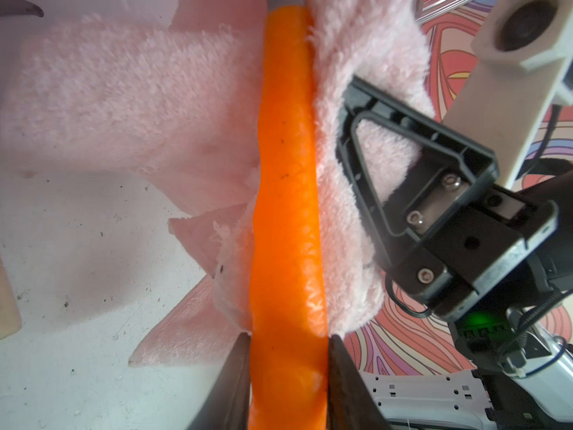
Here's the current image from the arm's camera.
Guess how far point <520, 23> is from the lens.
~11.1cm

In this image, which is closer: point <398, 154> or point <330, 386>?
Point <330, 386>

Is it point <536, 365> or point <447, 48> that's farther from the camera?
Point <447, 48>

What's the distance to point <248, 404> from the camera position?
~8.2cm

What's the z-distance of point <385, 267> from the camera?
~11.8cm

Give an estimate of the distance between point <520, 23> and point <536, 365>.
~25.0cm

